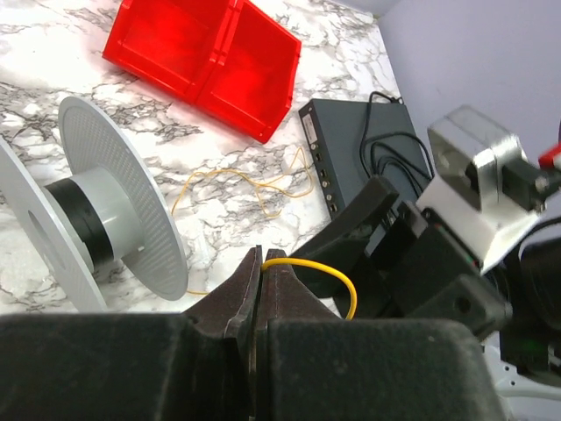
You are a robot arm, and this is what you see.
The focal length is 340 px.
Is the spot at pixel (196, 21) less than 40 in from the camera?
yes
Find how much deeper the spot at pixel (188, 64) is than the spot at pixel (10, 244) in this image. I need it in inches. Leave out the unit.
6.6
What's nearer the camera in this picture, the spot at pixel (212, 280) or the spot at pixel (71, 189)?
spot at pixel (71, 189)
